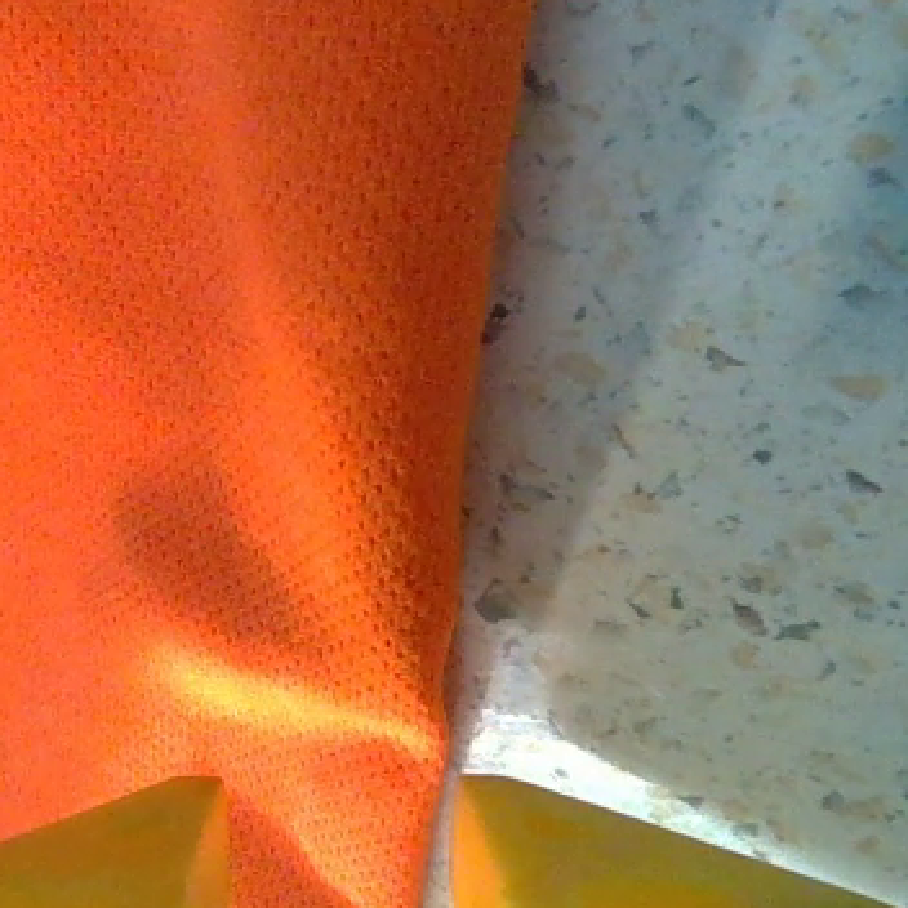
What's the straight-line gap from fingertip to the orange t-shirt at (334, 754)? 0.015m.
